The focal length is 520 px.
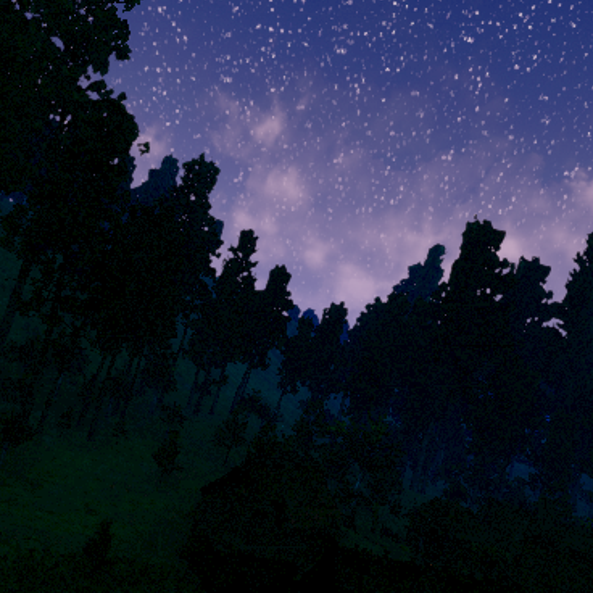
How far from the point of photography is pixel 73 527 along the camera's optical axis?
35.4 m

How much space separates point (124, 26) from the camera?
227ft

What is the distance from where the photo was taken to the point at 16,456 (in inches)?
1758

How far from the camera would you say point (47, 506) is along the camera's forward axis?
37641 mm

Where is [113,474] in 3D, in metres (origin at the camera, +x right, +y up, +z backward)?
(-19.72, -19.36, -51.98)

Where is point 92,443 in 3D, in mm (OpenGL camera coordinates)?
(-24993, -18286, -59070)

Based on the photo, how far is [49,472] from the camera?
44.8 m

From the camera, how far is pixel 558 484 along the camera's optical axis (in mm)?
79260

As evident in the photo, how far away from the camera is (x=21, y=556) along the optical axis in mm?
28937

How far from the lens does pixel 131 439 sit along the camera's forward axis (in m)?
65.9

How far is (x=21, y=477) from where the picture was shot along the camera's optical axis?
4151 cm
